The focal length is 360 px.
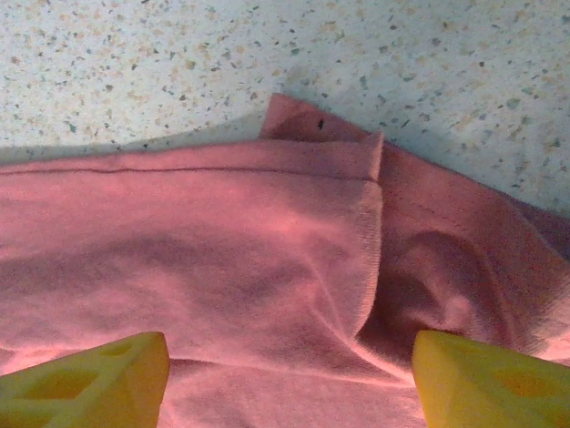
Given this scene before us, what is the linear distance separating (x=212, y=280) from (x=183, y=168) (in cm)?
4.6

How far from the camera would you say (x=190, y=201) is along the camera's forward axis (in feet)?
0.473

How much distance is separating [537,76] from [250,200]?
10.1cm

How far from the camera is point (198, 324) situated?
0.476 ft

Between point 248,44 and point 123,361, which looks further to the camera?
point 248,44

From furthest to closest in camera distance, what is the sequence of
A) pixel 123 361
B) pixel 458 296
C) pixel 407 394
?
1. pixel 407 394
2. pixel 458 296
3. pixel 123 361

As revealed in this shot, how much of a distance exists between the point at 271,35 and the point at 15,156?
14.2cm

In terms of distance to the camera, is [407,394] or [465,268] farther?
[407,394]

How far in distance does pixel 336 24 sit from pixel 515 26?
0.182 feet

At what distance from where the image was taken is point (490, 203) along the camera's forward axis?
0.117 m

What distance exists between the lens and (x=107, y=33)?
0.485 feet

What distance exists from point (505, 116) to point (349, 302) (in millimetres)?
79

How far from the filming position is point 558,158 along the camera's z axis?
0.113 meters

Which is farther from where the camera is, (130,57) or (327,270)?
(130,57)

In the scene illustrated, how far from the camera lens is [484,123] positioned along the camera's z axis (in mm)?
116

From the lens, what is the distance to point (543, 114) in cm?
11.1

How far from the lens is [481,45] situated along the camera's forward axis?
0.112 metres

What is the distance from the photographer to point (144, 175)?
149mm

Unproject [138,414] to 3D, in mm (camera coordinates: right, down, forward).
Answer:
(-32, 44, 78)

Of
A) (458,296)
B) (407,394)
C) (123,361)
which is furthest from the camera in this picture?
(407,394)

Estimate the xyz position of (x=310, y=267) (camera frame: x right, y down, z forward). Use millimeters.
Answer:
(9, 19, 129)

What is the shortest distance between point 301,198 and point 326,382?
84 millimetres

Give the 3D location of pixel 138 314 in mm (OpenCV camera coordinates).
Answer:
(-63, 43, 153)
